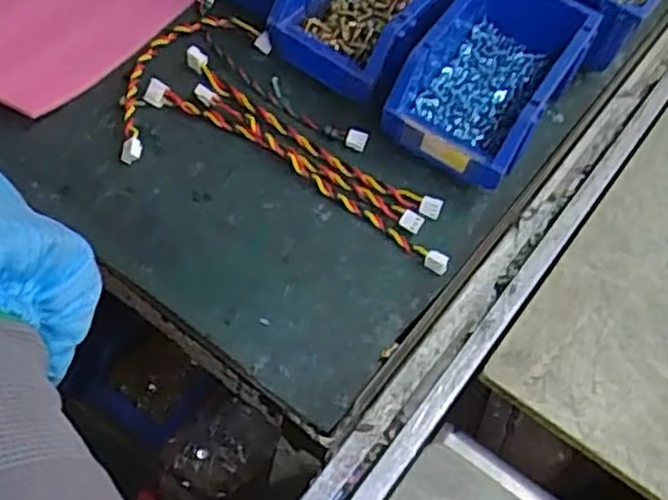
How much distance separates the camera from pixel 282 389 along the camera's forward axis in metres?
0.472

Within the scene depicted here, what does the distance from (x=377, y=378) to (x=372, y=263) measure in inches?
3.51

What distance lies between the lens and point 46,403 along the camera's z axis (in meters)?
0.264

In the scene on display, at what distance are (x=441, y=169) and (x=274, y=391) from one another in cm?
22.0

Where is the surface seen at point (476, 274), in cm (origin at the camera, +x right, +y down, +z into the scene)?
(10.6, 1.9, 56.0)

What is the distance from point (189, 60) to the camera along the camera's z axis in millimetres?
607

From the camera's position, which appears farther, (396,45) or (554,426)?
(396,45)

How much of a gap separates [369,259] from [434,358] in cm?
8.4

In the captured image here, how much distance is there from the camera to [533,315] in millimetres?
554

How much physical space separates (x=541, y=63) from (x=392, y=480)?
14.85 inches

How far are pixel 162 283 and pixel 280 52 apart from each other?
0.748 ft

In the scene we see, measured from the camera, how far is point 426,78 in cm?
60.1

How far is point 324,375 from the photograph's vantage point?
0.486m

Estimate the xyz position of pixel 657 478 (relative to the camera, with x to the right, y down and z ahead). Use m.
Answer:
(0.212, 0.150, 0.491)

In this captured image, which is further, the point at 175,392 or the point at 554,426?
the point at 175,392

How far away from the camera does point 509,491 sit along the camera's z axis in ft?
1.572

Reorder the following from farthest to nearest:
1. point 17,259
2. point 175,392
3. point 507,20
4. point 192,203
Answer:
point 175,392 → point 507,20 → point 192,203 → point 17,259

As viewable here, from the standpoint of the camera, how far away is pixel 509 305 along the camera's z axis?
0.557m

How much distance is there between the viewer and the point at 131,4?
0.623m

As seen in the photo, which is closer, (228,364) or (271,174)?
(228,364)

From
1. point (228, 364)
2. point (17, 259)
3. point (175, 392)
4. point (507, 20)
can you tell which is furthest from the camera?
point (175, 392)

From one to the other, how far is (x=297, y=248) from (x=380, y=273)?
2.44 inches

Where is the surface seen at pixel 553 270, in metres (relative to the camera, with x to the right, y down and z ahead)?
(0.167, 0.015, 0.574)
